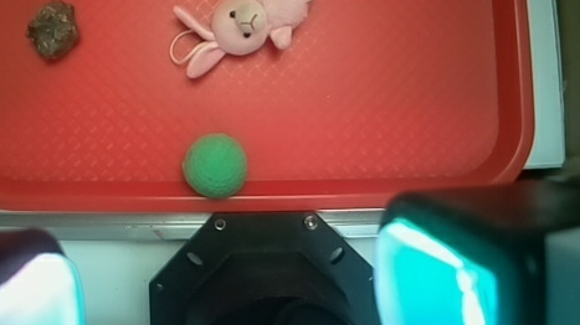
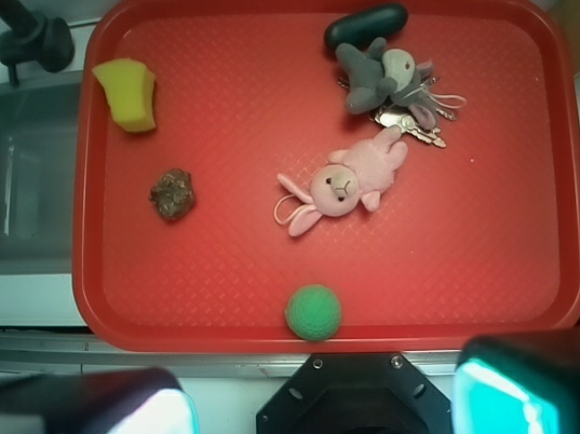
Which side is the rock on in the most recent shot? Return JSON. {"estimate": "left"}
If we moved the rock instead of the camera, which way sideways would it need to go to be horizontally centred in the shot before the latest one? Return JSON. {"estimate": "right"}
